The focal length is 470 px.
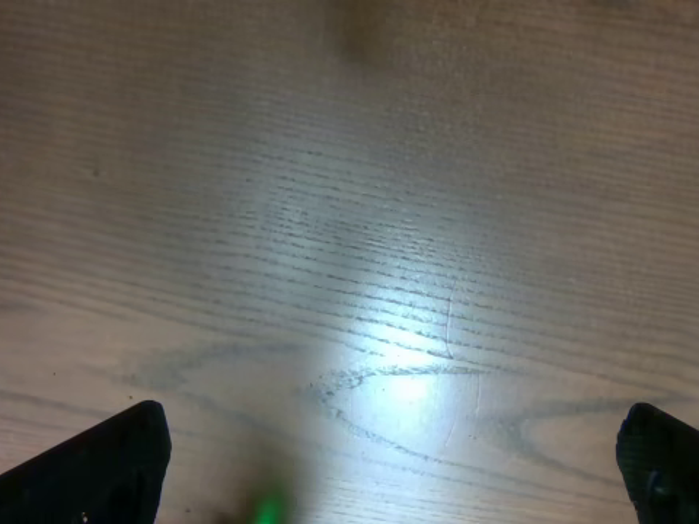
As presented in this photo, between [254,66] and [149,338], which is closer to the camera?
[254,66]

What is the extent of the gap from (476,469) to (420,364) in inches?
3.53

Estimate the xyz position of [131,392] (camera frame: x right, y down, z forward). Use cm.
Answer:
(-12.8, 7.7, 29.0)

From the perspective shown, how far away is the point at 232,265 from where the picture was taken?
245 millimetres

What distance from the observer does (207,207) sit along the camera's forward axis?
233 millimetres

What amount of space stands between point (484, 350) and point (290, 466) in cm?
14.8

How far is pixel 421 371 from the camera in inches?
10.33

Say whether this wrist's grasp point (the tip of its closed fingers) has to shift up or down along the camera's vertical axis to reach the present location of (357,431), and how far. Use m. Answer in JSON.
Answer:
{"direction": "down", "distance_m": 0.069}

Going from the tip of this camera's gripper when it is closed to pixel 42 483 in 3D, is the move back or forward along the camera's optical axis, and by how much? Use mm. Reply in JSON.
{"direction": "back", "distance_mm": 24}

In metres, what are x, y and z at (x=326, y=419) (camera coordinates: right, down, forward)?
(-0.013, 0.095, 0.284)

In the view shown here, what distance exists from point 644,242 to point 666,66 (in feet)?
0.261

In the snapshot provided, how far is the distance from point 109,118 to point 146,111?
1.8 centimetres

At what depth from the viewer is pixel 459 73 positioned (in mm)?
194

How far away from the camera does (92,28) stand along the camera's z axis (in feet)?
0.667

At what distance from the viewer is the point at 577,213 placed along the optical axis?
21.4cm

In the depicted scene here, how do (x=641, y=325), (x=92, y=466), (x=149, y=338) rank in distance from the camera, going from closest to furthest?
(x=92, y=466) < (x=641, y=325) < (x=149, y=338)

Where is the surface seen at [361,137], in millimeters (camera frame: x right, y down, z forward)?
(6, -55, 210)

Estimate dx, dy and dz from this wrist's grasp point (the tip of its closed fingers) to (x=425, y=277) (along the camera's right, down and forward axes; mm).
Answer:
(32, -26, 142)

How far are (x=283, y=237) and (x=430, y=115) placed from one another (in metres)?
0.091

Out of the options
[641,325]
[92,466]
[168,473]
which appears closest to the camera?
[92,466]

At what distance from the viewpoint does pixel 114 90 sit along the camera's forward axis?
0.700 feet

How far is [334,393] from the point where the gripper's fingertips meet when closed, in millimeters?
186

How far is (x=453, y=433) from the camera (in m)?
0.280

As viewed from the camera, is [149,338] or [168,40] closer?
[168,40]

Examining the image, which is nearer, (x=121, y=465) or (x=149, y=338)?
(x=121, y=465)

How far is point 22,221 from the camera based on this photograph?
246 mm
